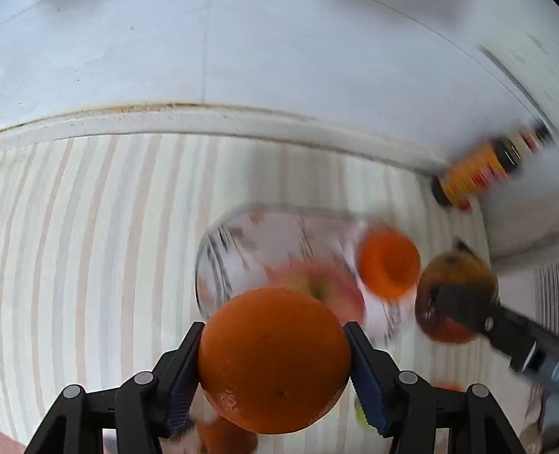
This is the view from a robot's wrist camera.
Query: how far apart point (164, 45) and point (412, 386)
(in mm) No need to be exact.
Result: 316
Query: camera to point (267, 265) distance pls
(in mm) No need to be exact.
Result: 293
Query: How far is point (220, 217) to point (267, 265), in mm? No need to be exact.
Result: 80
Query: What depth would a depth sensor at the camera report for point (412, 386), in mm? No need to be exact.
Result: 65
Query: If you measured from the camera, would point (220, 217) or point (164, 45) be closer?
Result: point (164, 45)
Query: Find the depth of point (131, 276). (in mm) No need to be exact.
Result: 258
